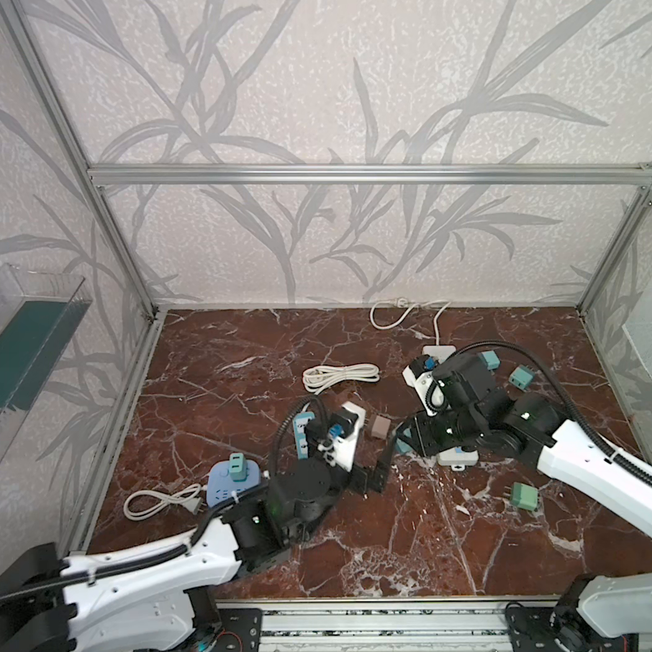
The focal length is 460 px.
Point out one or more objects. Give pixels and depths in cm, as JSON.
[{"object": "white cable of long strip", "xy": [446, 303], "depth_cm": 125.6}]
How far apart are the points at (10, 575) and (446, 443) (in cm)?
53.2
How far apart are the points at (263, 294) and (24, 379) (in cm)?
70.0
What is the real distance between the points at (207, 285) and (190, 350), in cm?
19.3
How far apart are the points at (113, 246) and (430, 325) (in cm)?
80.6
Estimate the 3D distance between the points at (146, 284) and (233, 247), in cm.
27.6
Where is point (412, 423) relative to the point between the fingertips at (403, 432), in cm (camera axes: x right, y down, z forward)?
0.1, -3.2, -10.1
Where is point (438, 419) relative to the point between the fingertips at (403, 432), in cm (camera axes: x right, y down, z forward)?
3.9, -3.9, -10.6
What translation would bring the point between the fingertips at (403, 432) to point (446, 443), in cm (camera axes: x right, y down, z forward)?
5.0, -0.5, -11.0
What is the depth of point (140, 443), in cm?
99.5
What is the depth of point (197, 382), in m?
1.097
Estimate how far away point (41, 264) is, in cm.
86.2
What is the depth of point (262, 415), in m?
1.035
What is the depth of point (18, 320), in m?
0.769
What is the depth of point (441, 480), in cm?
93.4
